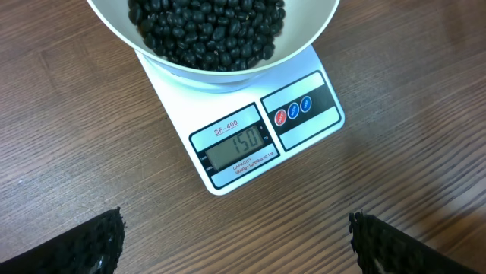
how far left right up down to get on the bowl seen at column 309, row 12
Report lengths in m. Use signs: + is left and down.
(-0.050, -0.075)

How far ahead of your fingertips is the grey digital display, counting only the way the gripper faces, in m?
0.129

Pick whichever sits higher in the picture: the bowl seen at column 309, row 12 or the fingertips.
the bowl seen at column 309, row 12

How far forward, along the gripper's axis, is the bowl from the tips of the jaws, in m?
0.137

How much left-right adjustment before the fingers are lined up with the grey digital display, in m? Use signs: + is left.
-0.002

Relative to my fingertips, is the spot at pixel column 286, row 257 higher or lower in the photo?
lower

